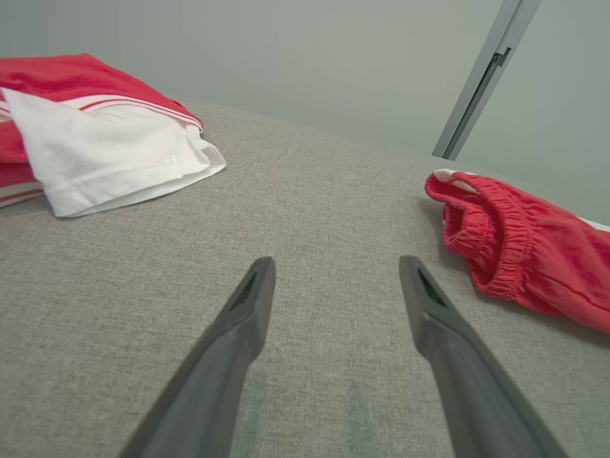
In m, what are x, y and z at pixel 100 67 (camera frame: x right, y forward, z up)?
(-0.164, 0.262, 0.129)

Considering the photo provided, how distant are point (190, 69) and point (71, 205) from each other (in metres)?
0.51

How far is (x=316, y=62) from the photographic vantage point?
1.888 ft

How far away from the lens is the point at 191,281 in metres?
0.17

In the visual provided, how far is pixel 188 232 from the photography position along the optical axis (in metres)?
0.20

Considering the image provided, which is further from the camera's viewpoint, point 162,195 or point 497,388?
point 162,195

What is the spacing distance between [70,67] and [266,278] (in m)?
0.26

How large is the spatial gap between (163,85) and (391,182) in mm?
534

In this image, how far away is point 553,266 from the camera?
0.557 ft

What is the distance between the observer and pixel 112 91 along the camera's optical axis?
9.80 inches

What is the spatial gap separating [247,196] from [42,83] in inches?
6.10

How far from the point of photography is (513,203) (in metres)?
0.19

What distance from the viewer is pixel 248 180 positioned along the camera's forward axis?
0.25 metres

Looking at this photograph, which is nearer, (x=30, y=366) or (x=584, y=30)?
(x=30, y=366)

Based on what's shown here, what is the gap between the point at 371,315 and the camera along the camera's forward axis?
0.18 m

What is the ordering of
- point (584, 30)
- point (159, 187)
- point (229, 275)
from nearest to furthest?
point (229, 275) → point (159, 187) → point (584, 30)

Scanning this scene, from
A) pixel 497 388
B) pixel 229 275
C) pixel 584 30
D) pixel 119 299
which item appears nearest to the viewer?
pixel 497 388

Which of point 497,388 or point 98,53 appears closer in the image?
point 497,388

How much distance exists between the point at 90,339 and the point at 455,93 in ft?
2.19

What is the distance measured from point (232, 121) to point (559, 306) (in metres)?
0.33

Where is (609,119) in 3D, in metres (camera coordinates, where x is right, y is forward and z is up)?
(0.653, 0.580, 0.235)

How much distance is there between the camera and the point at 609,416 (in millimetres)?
152

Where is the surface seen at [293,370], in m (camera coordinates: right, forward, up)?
(-0.005, 0.149, -0.066)
